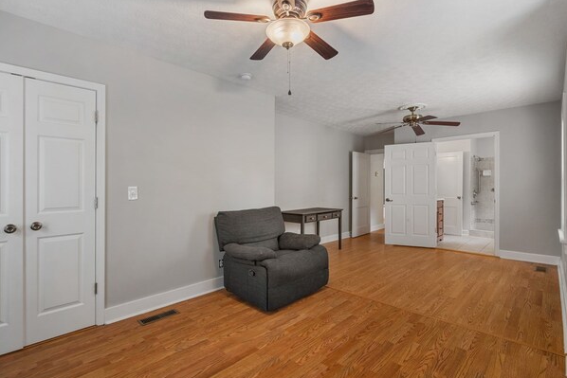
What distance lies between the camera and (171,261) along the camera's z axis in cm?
301

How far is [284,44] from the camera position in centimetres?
204

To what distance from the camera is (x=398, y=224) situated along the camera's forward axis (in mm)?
5674

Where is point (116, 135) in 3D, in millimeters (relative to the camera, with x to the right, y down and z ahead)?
(-1545, -499, 2658)

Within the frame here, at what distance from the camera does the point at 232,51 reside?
9.04 ft

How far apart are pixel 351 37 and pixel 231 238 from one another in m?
2.31

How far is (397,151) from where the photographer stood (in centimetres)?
563

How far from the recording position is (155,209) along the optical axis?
290 cm

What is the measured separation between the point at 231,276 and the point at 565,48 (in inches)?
154

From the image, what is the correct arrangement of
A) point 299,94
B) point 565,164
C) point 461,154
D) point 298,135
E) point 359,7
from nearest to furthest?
1. point 359,7
2. point 565,164
3. point 299,94
4. point 298,135
5. point 461,154

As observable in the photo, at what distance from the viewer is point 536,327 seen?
2372mm

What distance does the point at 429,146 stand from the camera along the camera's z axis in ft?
17.4

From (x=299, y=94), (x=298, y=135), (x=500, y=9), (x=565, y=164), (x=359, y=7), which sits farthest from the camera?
(x=298, y=135)

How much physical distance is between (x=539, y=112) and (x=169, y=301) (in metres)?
5.78

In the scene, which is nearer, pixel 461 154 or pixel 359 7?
pixel 359 7

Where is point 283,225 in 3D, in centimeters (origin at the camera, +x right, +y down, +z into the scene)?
(0, 48, 369)

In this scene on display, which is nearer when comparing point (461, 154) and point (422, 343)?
point (422, 343)

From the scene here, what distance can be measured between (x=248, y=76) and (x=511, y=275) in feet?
14.0

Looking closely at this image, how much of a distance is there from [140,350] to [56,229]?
1.20m

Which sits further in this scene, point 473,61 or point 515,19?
point 473,61

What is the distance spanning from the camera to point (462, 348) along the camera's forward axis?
6.88ft

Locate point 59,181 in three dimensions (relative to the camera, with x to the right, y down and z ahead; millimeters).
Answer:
(-1846, -62, 2374)

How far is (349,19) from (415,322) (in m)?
2.60
